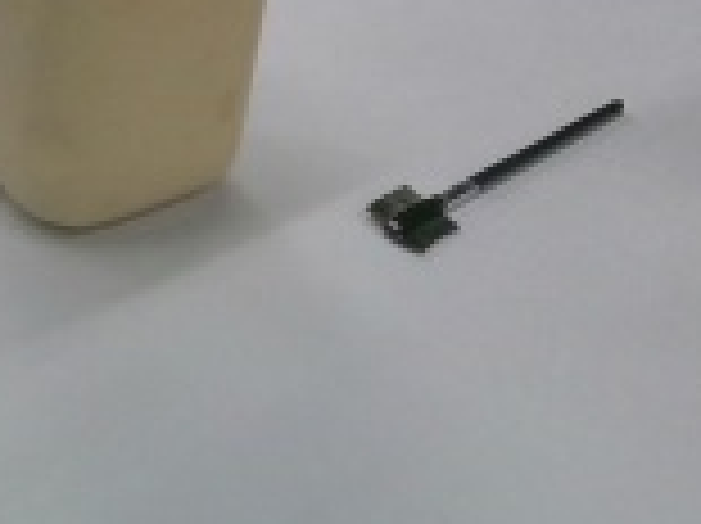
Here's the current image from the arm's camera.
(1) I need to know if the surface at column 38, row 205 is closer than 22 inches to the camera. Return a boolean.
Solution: True
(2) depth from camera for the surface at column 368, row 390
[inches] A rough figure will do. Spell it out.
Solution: Eleven inches.
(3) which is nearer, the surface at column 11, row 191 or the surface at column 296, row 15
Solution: The surface at column 11, row 191.
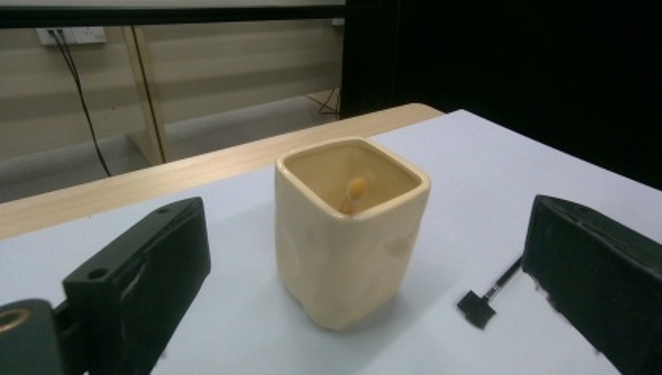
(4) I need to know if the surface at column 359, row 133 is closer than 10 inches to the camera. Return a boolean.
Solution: False
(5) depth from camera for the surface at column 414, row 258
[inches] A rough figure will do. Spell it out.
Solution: Twelve inches.
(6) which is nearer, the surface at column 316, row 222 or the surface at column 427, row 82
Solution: The surface at column 316, row 222.
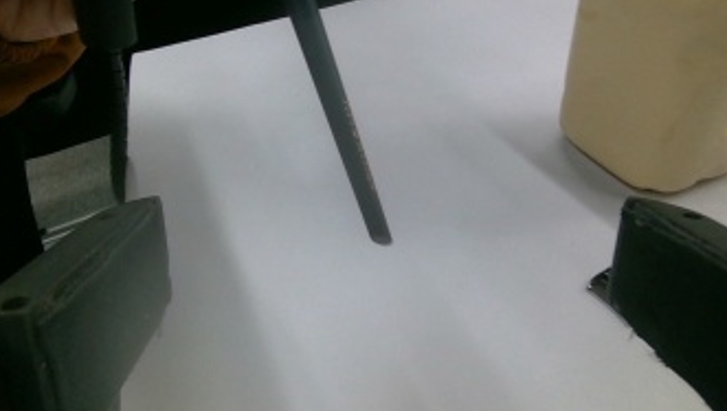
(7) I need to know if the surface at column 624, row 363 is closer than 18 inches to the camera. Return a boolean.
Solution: True
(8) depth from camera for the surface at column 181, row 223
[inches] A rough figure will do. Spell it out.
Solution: Eleven inches.
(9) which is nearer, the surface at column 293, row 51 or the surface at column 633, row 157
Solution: The surface at column 633, row 157.
